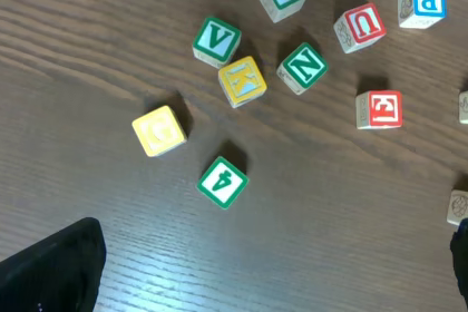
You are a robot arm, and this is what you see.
**Question:** What's the range from the camera to the yellow-edged block seen at (157, 128)? Report lengths in millimeters.
**Answer:** ~275 mm

**Question:** What side-to-side motion aligns the claw with the yellow-edged block seen at (157, 128)? Report lengths in millimeters.
**Answer:** left by 89 mm

